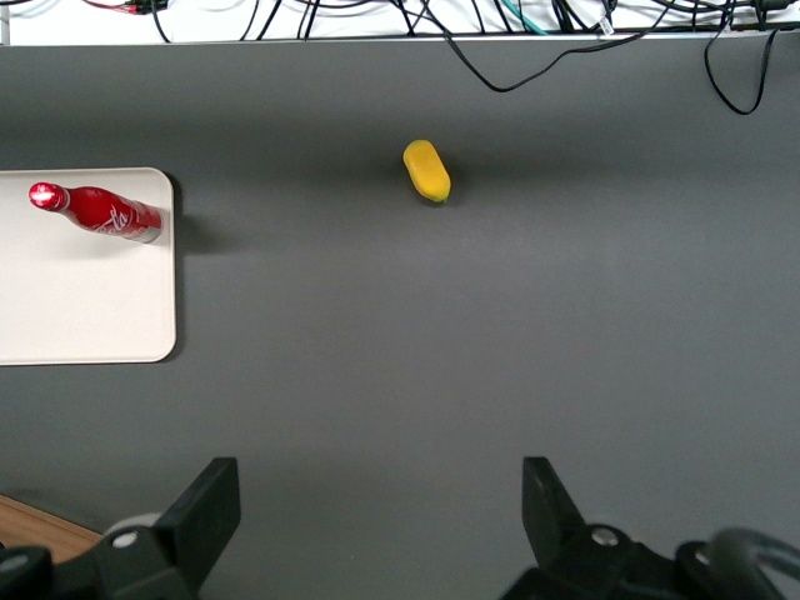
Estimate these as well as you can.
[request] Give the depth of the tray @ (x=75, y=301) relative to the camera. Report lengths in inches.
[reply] approx. 26.1 in
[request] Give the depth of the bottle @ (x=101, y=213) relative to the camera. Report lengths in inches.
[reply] approx. 21.4 in
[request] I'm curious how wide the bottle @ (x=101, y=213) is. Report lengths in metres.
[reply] approx. 0.050 m
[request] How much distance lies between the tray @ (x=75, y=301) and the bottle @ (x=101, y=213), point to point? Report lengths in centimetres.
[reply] approx. 19.1 cm
